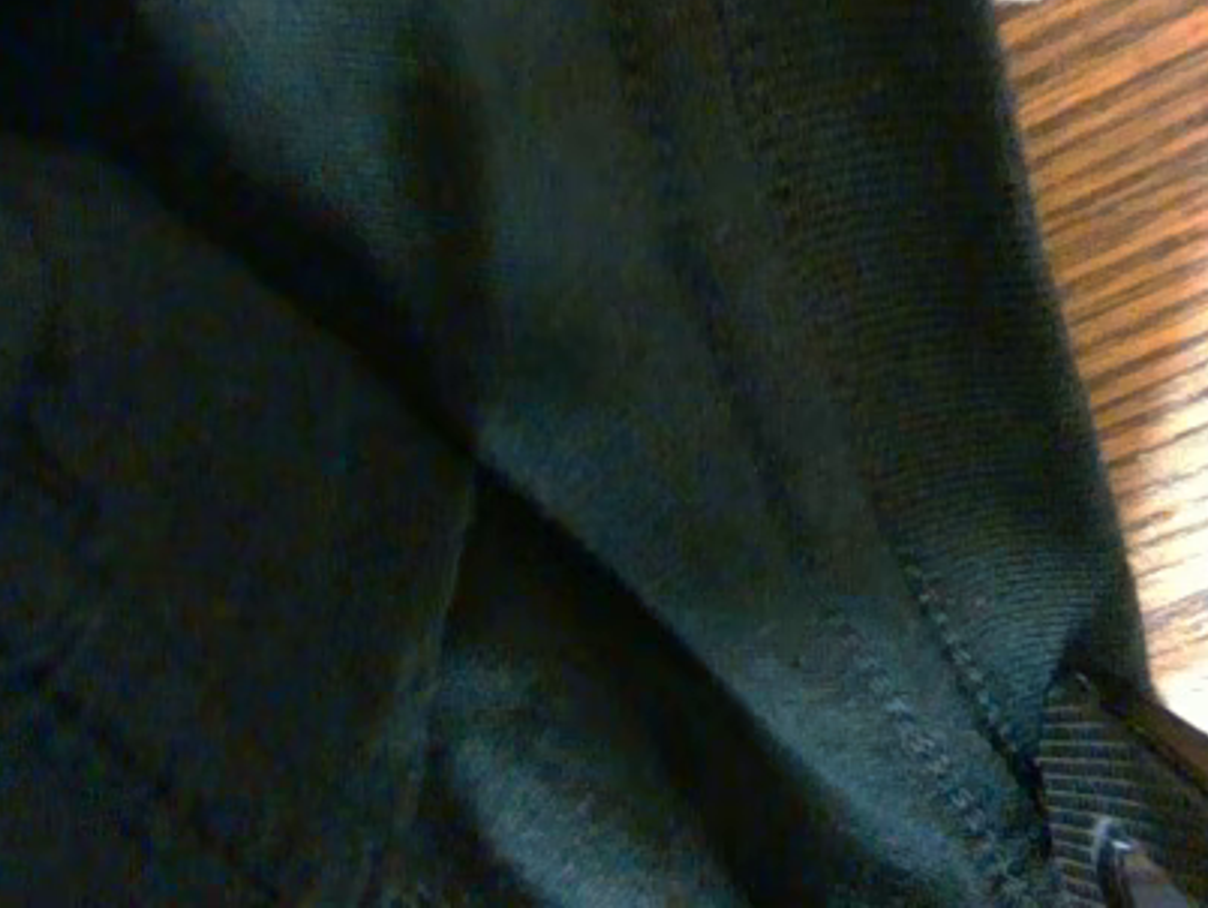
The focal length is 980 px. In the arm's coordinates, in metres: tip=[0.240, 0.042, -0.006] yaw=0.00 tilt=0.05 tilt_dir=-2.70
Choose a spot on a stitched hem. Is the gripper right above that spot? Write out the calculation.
Stitched hem: pixel (803, 281)
Spot straight below the gripper: (696, 696)
Error right in the picture ≈ 0.008 m
Error up in the picture ≈ 0.044 m
Picture right, in the arm's axes = (cos(yaw), sin(yaw)) = (cos(0.00), sin(0.00)) = (1.000, 0.000)
Picture up, in the arm's axes = (-sin(yaw), cos(yaw)) = (0.000, 1.000)
Move = error right × picture right + error up × picture up = 0.008 × (1.000, 0.000) + 0.044 × (0.000, 1.000) = (0.008, 0.044) m
Goal = tip + move = (0.240, 0.042) + (0.008, 0.044) = (0.248, 0.086) m
Distance to move = √(0.008² + 0.044²) = 0.045 m
Lined up (within 0.02 m)? 0.045 ≥ 0.02, so no
